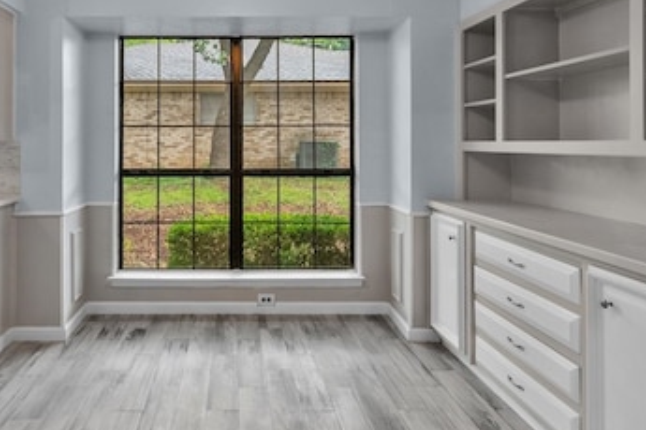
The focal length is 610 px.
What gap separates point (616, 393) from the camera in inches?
90.1

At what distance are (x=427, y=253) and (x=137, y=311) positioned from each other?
2.16m

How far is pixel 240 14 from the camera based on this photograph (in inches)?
153

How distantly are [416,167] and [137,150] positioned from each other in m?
2.13

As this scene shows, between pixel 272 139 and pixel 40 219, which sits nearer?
pixel 40 219

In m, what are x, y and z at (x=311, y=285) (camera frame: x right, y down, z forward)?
(-0.10, 0.51, 4.64)

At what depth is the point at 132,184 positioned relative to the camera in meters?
4.64

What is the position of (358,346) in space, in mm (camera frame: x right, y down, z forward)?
(206, 827, 4041)

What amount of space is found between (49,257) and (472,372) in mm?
2692

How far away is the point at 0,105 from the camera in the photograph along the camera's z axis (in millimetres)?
3572

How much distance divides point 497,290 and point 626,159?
0.86 metres

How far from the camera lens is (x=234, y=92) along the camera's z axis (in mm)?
4637

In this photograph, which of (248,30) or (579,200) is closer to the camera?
(579,200)

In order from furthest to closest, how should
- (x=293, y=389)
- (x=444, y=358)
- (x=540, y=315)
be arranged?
1. (x=444, y=358)
2. (x=293, y=389)
3. (x=540, y=315)

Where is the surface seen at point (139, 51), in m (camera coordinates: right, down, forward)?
(-1.44, -1.29, 4.52)

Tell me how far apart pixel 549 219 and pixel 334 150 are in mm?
2028

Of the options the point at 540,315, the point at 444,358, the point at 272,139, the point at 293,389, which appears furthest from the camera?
the point at 272,139

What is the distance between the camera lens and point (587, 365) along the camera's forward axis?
8.00 feet

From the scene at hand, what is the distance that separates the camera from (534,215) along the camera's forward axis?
328 centimetres

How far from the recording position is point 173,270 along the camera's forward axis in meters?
4.74

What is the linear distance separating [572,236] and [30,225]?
124 inches

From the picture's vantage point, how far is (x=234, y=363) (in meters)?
3.64

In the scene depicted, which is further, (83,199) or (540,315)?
(83,199)
